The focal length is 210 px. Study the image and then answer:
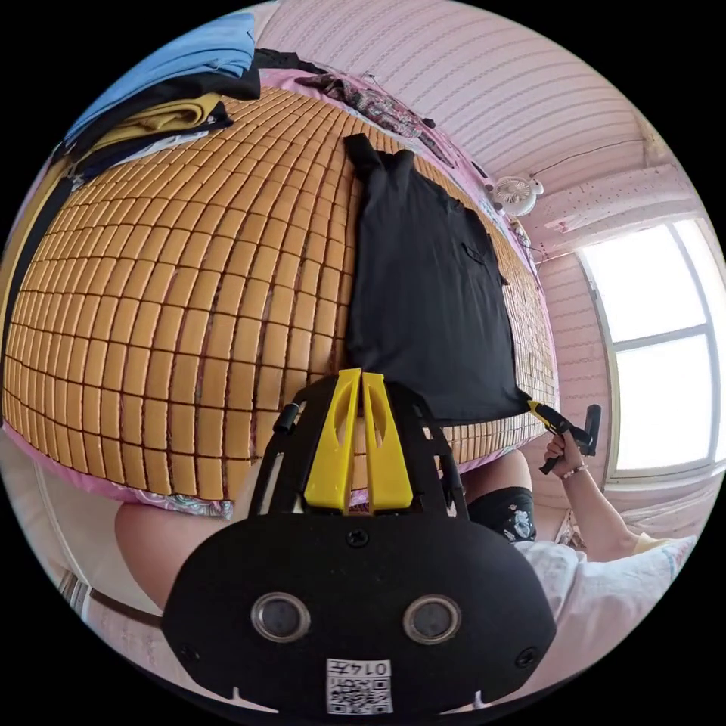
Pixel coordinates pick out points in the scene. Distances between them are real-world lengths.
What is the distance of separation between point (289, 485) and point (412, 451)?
4.6 cm

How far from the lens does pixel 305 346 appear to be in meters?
0.205

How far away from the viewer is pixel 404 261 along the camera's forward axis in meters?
0.302

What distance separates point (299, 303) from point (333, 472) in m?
0.182

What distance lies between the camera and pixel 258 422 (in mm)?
169

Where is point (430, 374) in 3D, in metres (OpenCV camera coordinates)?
(0.093, 0.007, 0.297)

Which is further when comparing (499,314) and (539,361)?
(539,361)

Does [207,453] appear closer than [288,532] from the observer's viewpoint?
No

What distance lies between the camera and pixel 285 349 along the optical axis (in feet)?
0.632

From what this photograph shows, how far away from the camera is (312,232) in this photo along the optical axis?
225 millimetres

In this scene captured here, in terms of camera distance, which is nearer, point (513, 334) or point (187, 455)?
point (187, 455)

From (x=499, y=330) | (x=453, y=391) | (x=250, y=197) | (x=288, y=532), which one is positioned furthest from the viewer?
(x=499, y=330)

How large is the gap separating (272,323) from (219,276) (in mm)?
72

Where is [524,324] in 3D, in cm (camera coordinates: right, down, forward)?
(58.8, -16.8, 65.1)

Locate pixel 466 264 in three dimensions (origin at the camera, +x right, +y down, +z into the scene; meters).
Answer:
(0.233, -0.246, 0.428)

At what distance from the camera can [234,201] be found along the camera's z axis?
17.0 cm

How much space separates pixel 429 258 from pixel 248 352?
0.339 m

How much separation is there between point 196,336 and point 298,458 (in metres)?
0.157

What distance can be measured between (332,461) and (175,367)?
0.166 m

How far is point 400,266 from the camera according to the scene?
295mm

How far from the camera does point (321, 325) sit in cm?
21.9

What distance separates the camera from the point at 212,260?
159mm

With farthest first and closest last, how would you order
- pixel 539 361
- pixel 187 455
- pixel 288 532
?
pixel 539 361 → pixel 187 455 → pixel 288 532
